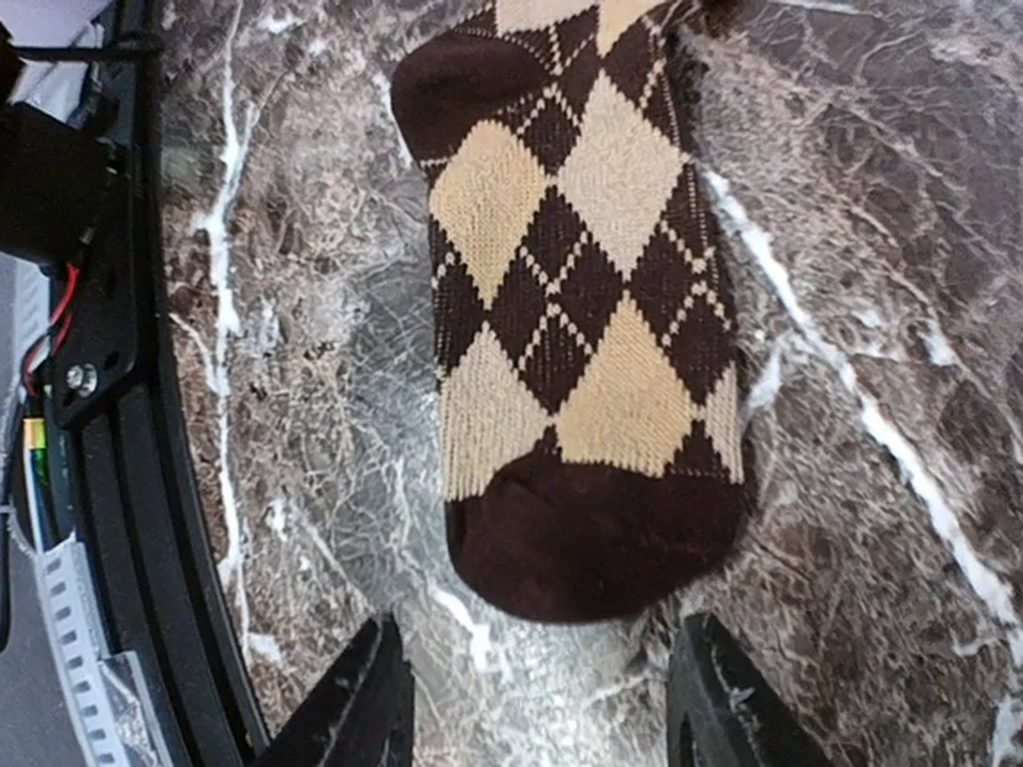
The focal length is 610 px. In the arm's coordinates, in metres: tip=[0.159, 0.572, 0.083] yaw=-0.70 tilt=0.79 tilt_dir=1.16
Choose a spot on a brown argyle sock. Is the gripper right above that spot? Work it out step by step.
Brown argyle sock: at (595, 470)
Spot straight below the gripper: (611, 603)
Offset right in the image ≈ -0.002 m
Offset up in the image ≈ 0.029 m
Image right, in the arm's axes = (cos(yaw), sin(yaw)) = (cos(-0.70), sin(-0.70)) = (0.765, -0.644)
Image up, in the arm's axes = (-sin(yaw), cos(yaw)) = (0.644, 0.765)
Move = offset right · image right + offset up · image up = -0.002 · (0.765, -0.644) + 0.029 · (0.644, 0.765) = (0.017, 0.023) m
Goal = tip + move = (0.159, 0.572) + (0.017, 0.023) = (0.176, 0.595) m
Distance to move = √(0.017² + 0.023²) = 0.029 m
Lined up (within 0.02 m)? 0.029 ≥ 0.02, so no
